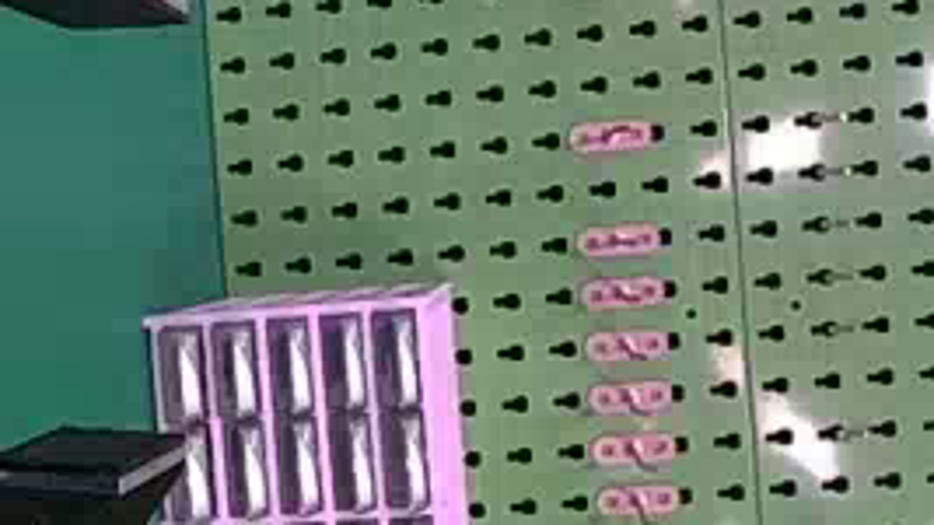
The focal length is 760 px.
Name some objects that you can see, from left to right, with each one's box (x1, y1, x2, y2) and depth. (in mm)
1. pink pegboard hook: [570, 122, 661, 154]; 720 mm
2. pink pegboard hook: [577, 224, 665, 259]; 720 mm
3. pink pegboard hook: [581, 276, 668, 312]; 721 mm
4. pink pegboard hook: [588, 332, 672, 364]; 721 mm
5. pink pegboard hook: [588, 382, 672, 416]; 720 mm
6. pink pegboard hook: [591, 434, 679, 469]; 722 mm

